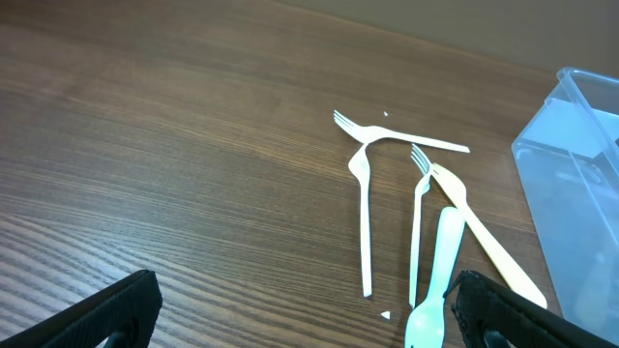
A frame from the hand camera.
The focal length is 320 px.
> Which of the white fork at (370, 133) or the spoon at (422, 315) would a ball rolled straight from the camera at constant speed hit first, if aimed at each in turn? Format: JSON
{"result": "the spoon"}
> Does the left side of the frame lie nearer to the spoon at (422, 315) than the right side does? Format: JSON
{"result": "no"}
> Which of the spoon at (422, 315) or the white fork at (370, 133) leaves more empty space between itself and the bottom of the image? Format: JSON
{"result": "the white fork"}
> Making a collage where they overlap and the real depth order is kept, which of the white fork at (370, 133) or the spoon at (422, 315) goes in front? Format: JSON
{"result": "the spoon"}
